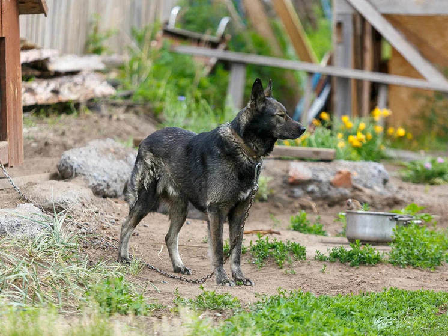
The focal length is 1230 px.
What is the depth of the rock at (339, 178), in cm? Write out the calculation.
Opposite edges: (330, 181), (352, 181)
Physical size: about 32.5 cm
Size in the image = 352 - 330 = 22 px
Depth = focal length * physical size / size in the image = 1230 * 32.5 / 22 = 1817.0 cm
